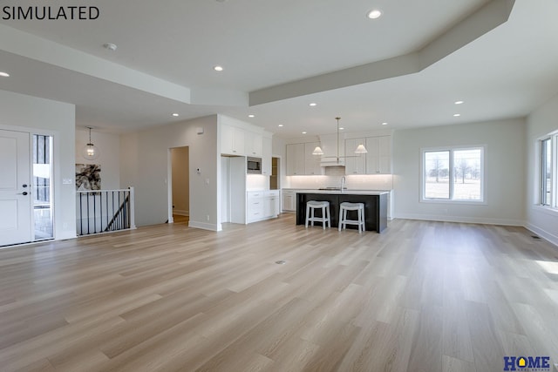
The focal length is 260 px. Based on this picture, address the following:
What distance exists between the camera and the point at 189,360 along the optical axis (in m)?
1.74

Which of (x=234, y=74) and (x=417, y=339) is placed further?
(x=234, y=74)

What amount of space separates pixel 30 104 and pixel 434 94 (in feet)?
24.7

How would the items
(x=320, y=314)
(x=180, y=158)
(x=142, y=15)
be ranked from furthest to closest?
(x=180, y=158) > (x=142, y=15) > (x=320, y=314)

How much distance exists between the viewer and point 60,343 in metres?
1.92

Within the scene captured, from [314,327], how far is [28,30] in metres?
4.72

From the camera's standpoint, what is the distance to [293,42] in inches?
140

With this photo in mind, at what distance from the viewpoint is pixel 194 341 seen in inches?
76.7

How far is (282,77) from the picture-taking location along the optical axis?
4836 millimetres

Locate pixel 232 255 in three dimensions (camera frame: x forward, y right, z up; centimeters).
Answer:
(421, -74, -111)

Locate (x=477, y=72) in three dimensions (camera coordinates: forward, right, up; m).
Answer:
(3.93, 2.95, 1.69)

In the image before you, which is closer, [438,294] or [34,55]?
[438,294]

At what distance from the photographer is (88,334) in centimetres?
202

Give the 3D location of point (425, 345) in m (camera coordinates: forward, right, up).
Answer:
(1.89, 1.05, -1.14)

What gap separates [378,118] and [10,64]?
693 cm

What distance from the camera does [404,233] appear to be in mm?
5945

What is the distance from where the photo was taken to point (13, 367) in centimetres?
167

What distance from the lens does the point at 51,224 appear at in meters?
5.20

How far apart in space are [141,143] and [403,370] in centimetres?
869

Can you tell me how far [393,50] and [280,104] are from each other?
92.0 inches

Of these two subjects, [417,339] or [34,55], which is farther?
[34,55]

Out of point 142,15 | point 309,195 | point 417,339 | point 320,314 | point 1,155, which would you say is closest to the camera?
point 417,339

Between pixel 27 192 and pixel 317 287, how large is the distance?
220 inches
